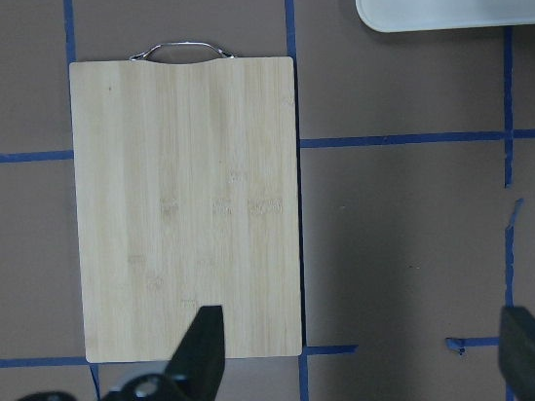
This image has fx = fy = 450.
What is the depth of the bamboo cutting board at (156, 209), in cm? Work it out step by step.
Real span ≈ 24.2 cm
Edges: (77, 212), (298, 205)
Apparent span = √((298 - 77)² + (212 - 205)²) = 221 px
Depth = focal length × real span / apparent span = 450 × 24.2 / 221 = 49.3 cm
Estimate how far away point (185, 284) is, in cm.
49.9
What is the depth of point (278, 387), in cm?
51.8
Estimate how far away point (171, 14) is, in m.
0.493
